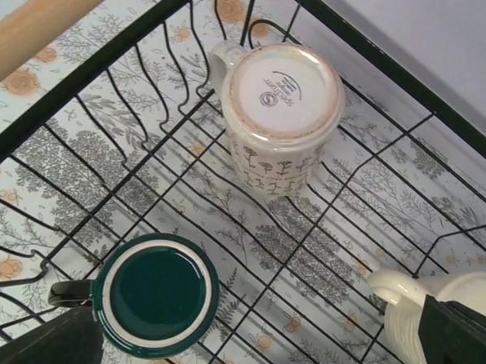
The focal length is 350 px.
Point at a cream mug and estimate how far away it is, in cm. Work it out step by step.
Position in the image: (278, 85)
Edges: (225, 118), (340, 118)
Size in the image = 340 - 225 = 115 px
Physical size ≈ 7.8 cm
Distance from the camera = focal length * physical size / size in the image = 350 * 7.8 / 115 = 23.7 cm
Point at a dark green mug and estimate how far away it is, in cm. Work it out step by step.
Position in the image: (152, 291)
Edges: (113, 253), (172, 355)
Size in the image = sqrt((172 - 113)^2 + (355 - 253)^2) = 118 px
Physical size ≈ 7.6 cm
Distance from the camera = focal length * physical size / size in the image = 350 * 7.6 / 118 = 22.5 cm
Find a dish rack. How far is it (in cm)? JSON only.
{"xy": [152, 183], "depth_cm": 35.9}
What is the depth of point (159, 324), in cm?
22.5
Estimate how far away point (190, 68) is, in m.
0.393
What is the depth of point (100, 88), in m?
0.369
